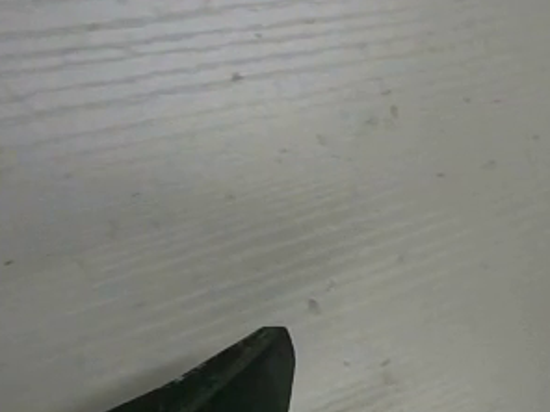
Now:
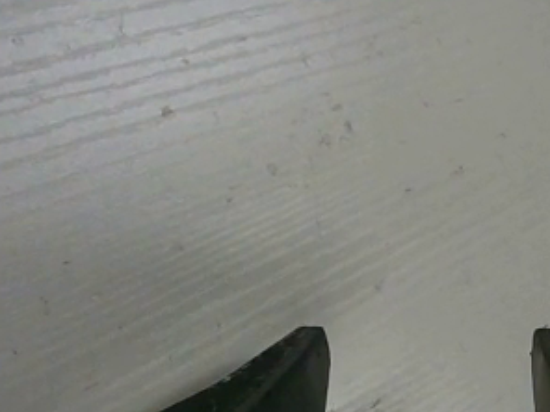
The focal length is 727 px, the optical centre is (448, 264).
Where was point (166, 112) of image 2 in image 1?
[236, 77]
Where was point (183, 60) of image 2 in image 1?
[256, 34]
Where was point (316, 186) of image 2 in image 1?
[358, 160]
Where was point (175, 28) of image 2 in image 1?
[253, 6]
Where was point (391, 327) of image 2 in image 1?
[409, 296]
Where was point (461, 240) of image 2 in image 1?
[484, 228]
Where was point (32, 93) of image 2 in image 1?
[126, 47]
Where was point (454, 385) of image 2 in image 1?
[460, 358]
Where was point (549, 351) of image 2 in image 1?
on the gripper
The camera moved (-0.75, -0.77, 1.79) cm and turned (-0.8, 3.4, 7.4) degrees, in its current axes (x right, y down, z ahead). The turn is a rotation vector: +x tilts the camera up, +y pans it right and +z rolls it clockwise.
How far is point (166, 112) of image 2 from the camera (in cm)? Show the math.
In image 1: (236, 77)
Lens distortion: small
Corrected for the turn = (236, 77) rotated by (0.8, -3.4, -7.4) degrees = (164, 95)
Disparity in y = 95 - 112 = -17 px
Pixels from centre = 95 - 264 = -169 px
Depth = (focal length · move down - pixels from centre · move ahead) / disparity = (727 · (-0.77) - (-169) · 1.79) / (-17) = (-559.79 - (-302.51)) / (-17) = -257.28 / (-17) = 15.1 cm
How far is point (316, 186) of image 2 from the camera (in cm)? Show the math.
In image 1: (358, 160)
Lens distortion: small
Corrected for the turn = (358, 160) rotated by (0.8, -3.4, -7.4) degrees = (300, 164)
Disparity in y = 164 - 186 = -22 px
Pixels from centre = 164 - 264 = -100 px
Depth = (focal length · move down - pixels from centre · move ahead) / disparity = (727 · (-0.77) - (-100) · 1.79) / (-22) = (-559.79 - (-179)) / (-22) = -380.79 / (-22) = 17.3 cm
